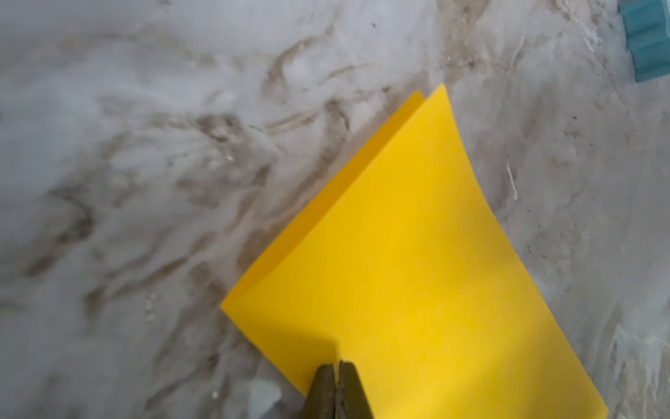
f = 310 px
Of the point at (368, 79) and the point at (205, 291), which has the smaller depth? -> point at (205, 291)
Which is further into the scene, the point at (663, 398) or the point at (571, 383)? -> point at (663, 398)
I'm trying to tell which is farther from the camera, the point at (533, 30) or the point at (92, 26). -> point at (533, 30)
